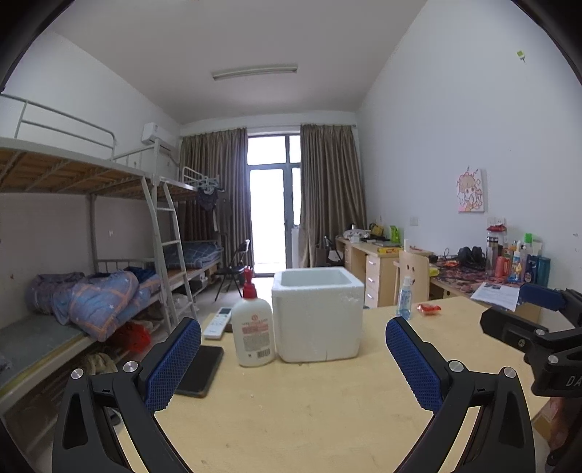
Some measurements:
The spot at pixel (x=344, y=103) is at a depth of 325.6 cm.
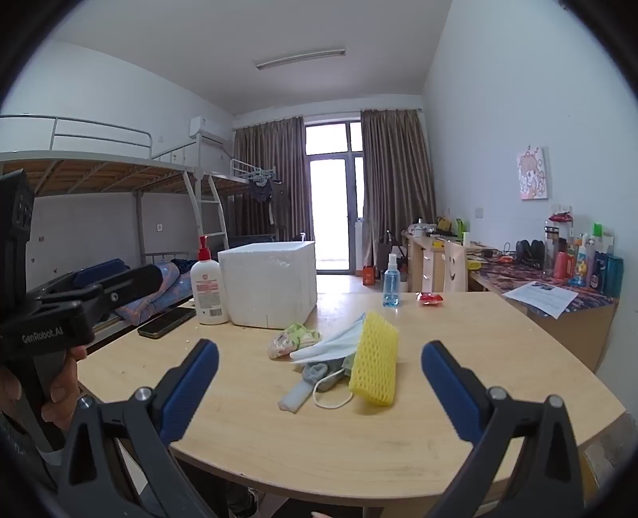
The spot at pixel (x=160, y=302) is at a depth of 143.6 cm.
